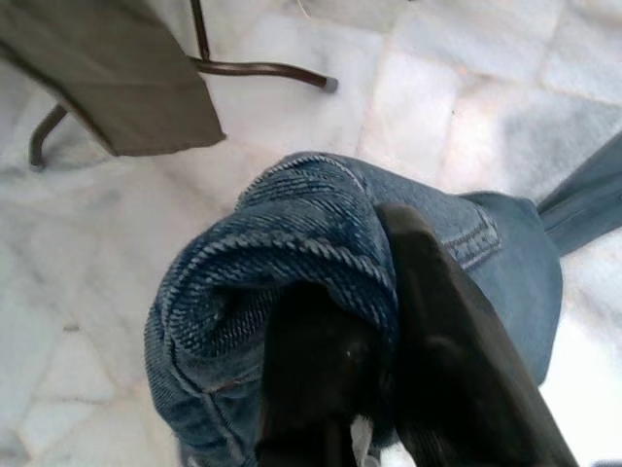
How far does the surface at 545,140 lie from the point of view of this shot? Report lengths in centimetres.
61.2 centimetres from the camera.
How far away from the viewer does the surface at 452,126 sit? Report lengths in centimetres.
Depth: 65.4 centimetres.
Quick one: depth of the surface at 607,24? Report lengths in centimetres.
I'd estimate 64.3 centimetres.
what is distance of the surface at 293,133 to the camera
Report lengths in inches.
Its depth is about 27.5 inches.
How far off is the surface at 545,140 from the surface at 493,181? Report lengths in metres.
My estimate is 0.101 metres.
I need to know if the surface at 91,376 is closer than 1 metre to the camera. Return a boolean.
True
